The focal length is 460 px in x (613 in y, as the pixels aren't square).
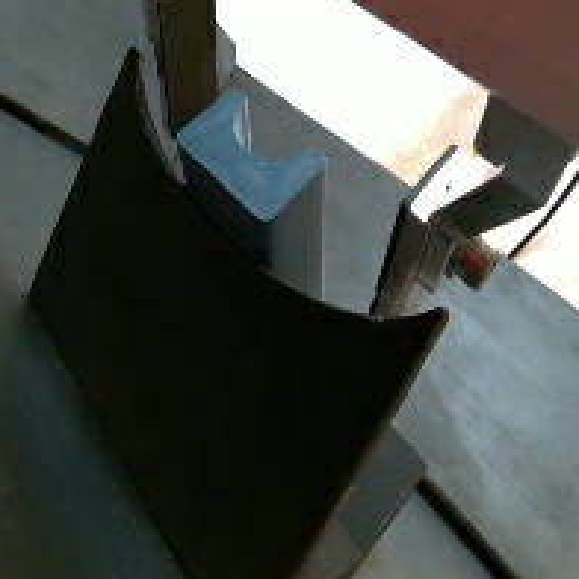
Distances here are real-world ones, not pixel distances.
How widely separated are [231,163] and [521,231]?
1.588 feet

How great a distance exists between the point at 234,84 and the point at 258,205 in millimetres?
482

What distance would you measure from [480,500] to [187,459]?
24.1cm

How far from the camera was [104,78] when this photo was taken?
39.7 cm

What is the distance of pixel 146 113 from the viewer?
0.472 feet

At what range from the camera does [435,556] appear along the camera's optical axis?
24.0 cm

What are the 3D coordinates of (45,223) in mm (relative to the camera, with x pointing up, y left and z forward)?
(25, 119, 216)

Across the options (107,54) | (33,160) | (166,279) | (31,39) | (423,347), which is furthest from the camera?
(107,54)

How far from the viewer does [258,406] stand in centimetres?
10.9

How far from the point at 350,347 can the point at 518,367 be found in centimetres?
30.4

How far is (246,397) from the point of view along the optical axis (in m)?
0.111

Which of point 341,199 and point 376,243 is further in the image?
point 341,199

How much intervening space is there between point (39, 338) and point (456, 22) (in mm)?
134

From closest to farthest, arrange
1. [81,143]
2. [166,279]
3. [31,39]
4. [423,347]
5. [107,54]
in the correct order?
[423,347] → [166,279] → [31,39] → [81,143] → [107,54]

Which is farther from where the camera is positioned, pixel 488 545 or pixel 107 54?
pixel 107 54

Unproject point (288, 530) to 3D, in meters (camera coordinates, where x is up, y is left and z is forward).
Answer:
(-0.040, 0.000, 0.102)

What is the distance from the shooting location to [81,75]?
37.4 cm

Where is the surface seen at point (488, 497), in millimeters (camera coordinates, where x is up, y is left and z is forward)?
(-98, -125, 300)

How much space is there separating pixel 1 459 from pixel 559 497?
32.0 centimetres

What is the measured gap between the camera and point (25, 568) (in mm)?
83

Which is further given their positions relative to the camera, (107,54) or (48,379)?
(107,54)

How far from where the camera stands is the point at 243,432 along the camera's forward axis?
0.110 m

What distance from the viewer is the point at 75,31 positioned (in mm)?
372
